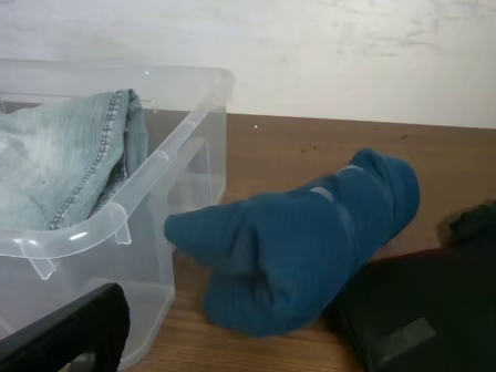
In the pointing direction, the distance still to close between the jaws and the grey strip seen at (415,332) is 8.4 centimeters.
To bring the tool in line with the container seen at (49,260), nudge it left.
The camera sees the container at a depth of 17.1 centimeters.
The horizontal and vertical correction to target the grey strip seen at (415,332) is 7.0 centimeters right and 10.7 centimeters down.
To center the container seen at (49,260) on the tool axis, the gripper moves 12.0 centimeters left and 3.9 centimeters down.
